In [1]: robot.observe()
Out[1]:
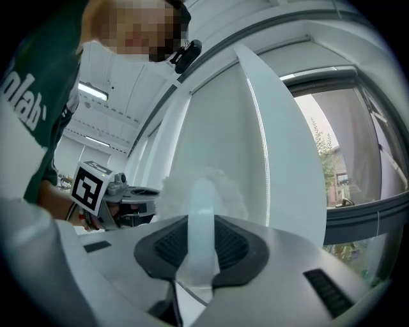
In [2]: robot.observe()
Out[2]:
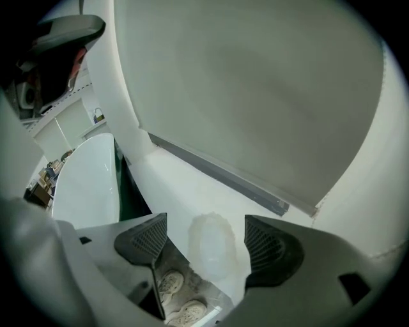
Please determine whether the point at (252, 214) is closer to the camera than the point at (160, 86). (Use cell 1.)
yes
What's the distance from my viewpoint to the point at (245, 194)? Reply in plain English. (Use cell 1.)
321 mm from the camera.
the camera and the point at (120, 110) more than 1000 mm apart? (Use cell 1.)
yes
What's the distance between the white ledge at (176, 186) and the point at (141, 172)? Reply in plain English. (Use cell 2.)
I get 244 mm.
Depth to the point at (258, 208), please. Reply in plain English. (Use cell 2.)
Approximately 266 mm.
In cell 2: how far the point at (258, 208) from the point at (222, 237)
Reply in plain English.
approx 142 mm
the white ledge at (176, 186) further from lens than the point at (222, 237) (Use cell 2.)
yes
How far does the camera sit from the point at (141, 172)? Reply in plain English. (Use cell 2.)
Looks like 458 mm.
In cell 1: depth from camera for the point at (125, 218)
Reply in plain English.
Roughly 133 mm.
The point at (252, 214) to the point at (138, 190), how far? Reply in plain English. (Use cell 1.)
Close to 335 mm.
